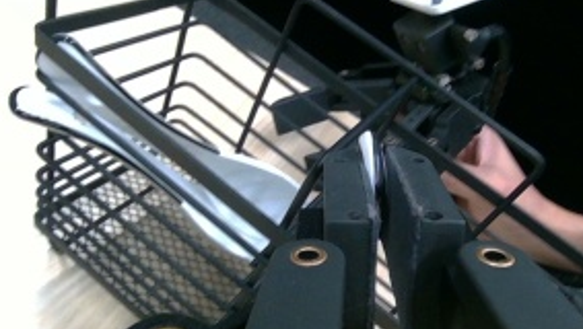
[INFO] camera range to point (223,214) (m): 0.173
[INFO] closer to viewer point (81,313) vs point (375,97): point (81,313)
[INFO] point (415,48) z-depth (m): 0.271
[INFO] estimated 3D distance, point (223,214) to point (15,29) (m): 0.250
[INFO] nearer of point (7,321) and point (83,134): point (83,134)
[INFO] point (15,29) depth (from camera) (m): 0.323
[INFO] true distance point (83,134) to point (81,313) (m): 0.099
